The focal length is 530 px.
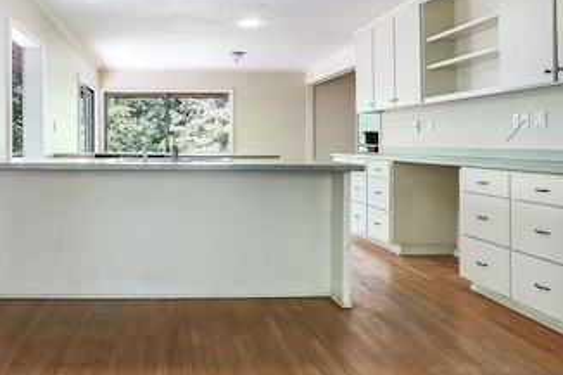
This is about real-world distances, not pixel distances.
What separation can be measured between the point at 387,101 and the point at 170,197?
2921 millimetres

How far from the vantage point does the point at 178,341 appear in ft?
9.21

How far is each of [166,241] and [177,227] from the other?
0.12 meters

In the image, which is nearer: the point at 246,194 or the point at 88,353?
the point at 88,353

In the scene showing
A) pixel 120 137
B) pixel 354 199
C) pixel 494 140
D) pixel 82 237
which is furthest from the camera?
pixel 120 137

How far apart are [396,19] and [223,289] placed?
3259 mm

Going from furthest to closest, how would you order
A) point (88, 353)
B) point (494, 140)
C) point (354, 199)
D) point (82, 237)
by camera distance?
point (354, 199) → point (494, 140) → point (82, 237) → point (88, 353)

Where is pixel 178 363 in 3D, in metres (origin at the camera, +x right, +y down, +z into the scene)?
(-0.50, 0.82, 2.52)

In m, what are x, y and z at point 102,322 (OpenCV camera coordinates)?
(-1.05, 0.79, 3.03)

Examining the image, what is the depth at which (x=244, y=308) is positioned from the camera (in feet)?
11.3

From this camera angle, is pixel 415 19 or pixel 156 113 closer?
pixel 415 19

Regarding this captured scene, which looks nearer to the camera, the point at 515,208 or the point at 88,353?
the point at 88,353

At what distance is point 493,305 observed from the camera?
384 centimetres

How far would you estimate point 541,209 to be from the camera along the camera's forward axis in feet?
11.1

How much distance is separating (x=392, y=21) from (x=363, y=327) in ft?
11.0

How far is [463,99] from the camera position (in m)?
4.66

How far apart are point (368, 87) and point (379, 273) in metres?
2.38

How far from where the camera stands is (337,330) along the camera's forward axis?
314 cm

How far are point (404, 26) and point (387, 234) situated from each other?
1975mm

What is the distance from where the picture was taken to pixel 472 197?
400cm

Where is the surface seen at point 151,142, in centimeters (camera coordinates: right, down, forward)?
(-236, -81, 920)

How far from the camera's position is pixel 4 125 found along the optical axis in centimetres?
367

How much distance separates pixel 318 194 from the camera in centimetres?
374
